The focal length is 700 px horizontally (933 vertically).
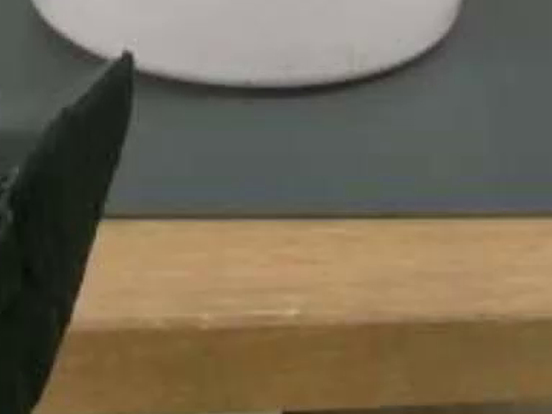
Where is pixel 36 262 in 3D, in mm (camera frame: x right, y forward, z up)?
(-32, 100, -5)

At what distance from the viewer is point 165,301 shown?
0.636 feet

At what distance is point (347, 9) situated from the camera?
0.844 feet

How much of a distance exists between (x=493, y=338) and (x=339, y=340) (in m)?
0.04

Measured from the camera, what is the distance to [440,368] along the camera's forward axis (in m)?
0.20

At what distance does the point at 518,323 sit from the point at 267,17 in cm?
11.9

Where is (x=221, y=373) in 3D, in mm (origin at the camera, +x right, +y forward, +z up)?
(-14, 196, -33)

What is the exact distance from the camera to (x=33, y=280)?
9.9 cm

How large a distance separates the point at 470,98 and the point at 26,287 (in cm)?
21.4

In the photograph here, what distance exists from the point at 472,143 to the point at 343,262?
7.4 centimetres

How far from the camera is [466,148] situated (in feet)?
0.81

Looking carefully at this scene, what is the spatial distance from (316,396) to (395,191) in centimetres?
5.8

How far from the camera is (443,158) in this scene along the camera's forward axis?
0.24 m

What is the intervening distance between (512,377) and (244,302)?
0.259 ft

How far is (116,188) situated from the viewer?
223 millimetres

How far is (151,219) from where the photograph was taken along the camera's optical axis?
0.22 m

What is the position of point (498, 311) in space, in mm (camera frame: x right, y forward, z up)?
(63, 194, -22)

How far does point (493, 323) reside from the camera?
0.19 meters
